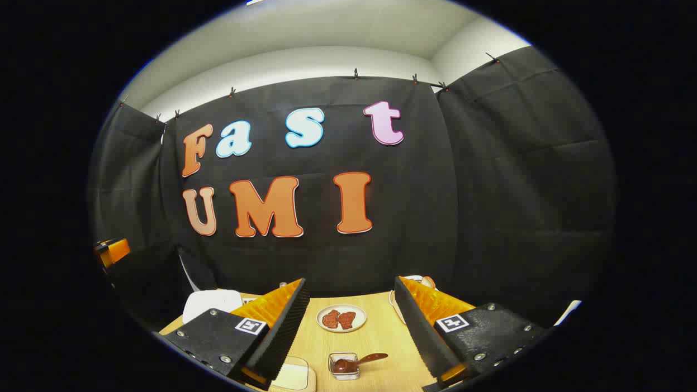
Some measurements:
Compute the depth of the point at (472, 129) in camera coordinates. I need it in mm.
I'd estimate 708 mm.
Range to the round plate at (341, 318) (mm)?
I'd estimate 561 mm.
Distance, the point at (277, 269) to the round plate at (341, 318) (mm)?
I'd say 429 mm.
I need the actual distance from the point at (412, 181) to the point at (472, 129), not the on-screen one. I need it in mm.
~474 mm
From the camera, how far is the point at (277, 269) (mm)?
794 mm.
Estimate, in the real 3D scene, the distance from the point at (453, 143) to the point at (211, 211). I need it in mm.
I'd say 1420 mm.
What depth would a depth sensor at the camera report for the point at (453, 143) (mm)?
Estimated at 862 mm.
